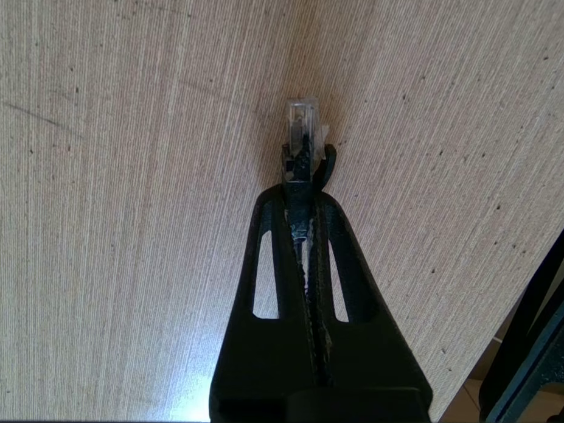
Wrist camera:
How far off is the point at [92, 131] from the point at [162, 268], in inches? approximately 2.0 inches
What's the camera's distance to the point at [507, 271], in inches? approximately 6.1 inches
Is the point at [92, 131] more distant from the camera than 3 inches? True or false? true
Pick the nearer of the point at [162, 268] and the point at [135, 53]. the point at [135, 53]
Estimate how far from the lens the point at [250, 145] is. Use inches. approximately 4.7 inches
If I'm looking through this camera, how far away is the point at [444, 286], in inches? approximately 6.1 inches
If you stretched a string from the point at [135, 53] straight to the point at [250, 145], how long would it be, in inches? approximately 1.6 inches
